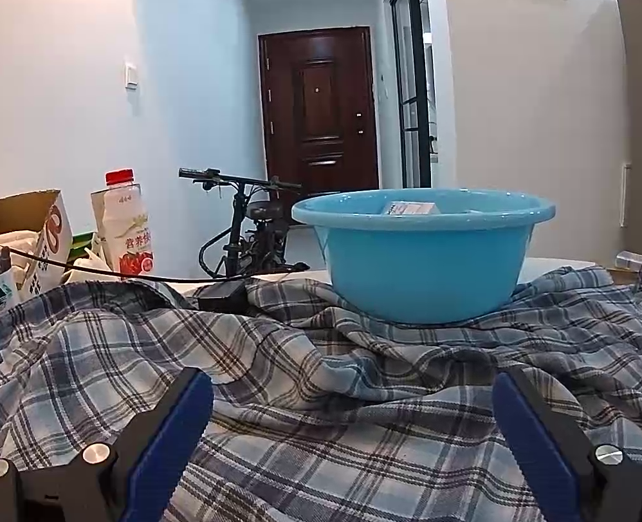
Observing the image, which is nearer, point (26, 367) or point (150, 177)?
point (26, 367)

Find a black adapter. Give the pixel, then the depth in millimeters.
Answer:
[222, 295], 434 millimeters

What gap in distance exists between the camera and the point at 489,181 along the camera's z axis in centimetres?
156.7

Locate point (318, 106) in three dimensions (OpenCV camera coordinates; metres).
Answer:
(-0.043, -1.644, 4.001)

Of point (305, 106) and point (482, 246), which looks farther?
point (305, 106)

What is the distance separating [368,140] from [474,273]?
3983mm

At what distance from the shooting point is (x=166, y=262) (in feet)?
5.299

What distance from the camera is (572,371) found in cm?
25.0

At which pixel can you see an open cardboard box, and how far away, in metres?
[26,221], 0.471 metres

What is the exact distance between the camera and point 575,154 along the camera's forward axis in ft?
4.918

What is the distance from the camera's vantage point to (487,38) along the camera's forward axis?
4.532 ft

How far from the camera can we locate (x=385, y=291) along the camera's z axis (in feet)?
1.254

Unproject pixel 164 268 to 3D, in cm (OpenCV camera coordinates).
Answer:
(-66.5, 3.2, 158.5)

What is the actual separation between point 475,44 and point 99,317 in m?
1.671

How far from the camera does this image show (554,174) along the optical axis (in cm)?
153.7

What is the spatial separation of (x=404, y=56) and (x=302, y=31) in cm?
163.8

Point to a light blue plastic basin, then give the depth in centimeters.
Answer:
(422,266), 35.1 centimeters

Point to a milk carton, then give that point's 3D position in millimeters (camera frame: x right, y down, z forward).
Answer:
(125,228), at (-259, -43, 478)

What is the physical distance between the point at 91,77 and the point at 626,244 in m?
2.397

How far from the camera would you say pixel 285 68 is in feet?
12.713

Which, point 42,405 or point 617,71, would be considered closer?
point 42,405

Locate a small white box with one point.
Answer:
(408,208)

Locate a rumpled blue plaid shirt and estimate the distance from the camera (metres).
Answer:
(354, 440), 0.248 metres
